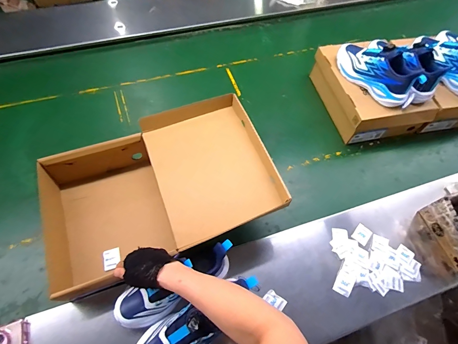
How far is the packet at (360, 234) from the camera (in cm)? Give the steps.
Edge pixels: (366, 227), (357, 241)
True size across the view ≈ 4.1 cm
Apparent size = √((366 − 357)² + (241 − 227)²) = 17 px
Focal length ≈ 280 px
Distance = focal length × true size / apparent size = 280 × 4.1 / 17 = 67.5 cm
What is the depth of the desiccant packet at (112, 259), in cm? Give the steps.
Edge pixels: (111, 248), (111, 270)
True size across the view ≈ 4.9 cm
Apparent size = 270 − 248 = 22 px
Distance = focal length × true size / apparent size = 280 × 4.9 / 22 = 62.4 cm
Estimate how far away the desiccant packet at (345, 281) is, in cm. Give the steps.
Edge pixels: (351, 273), (342, 295)
True size across the view ≈ 5.2 cm
Apparent size = √((351 − 342)² + (295 − 273)²) = 24 px
Distance = focal length × true size / apparent size = 280 × 5.2 / 24 = 60.7 cm
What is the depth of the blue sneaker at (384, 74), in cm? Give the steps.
Edge pixels: (341, 45), (413, 98)
True size across the view ≈ 24.3 cm
Apparent size = √((413 − 341)² + (98 − 45)²) = 89 px
Distance = focal length × true size / apparent size = 280 × 24.3 / 89 = 76.4 cm
